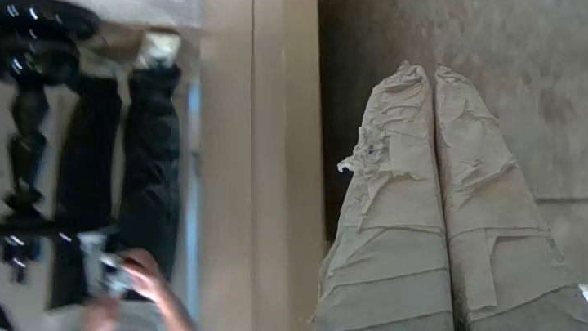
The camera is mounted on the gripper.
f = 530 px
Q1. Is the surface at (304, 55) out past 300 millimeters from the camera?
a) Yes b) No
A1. a)

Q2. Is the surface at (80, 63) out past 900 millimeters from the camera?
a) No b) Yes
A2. b)

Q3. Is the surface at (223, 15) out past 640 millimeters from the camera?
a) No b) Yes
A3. b)

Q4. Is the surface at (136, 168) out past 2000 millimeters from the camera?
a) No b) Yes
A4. a)

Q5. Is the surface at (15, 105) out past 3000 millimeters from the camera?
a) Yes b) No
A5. b)

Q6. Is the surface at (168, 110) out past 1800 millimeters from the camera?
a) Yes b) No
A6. b)

